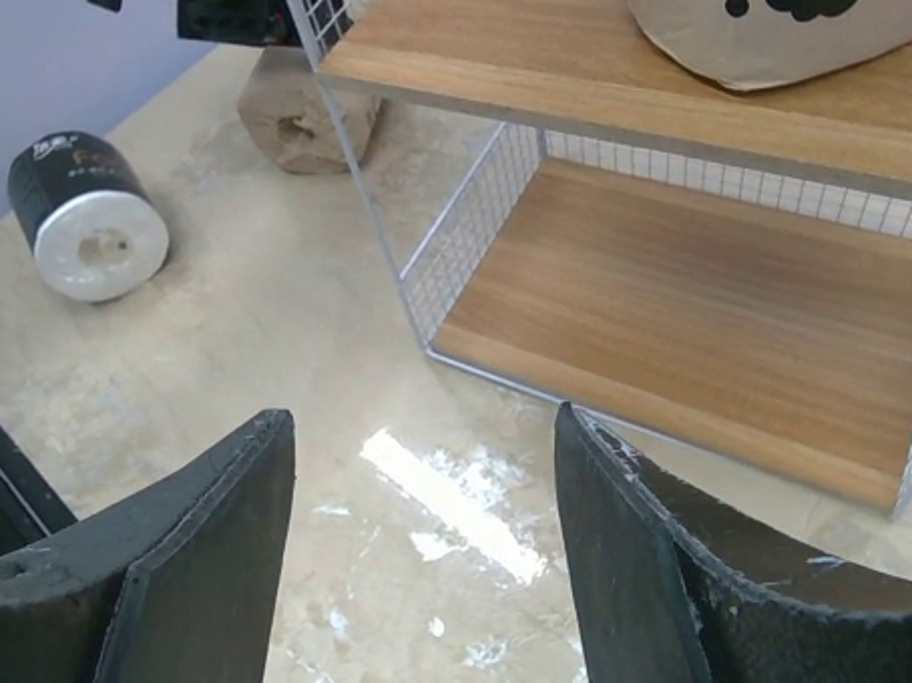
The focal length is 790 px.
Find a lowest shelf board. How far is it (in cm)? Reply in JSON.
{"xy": [748, 332], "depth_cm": 49.4}
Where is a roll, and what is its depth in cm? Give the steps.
Pixel: (93, 228)
Endpoints: (38, 143), (128, 291)
Apparent span = sqrt((128 - 38)**2 + (291 - 143)**2) = 173 px
Physical span ~ 13.4 cm
Distance from the camera = focal length * physical span / apparent span = 790 * 13.4 / 173 = 61.2 cm
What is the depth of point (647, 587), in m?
0.08
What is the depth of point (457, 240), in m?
0.60
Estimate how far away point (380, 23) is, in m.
0.36
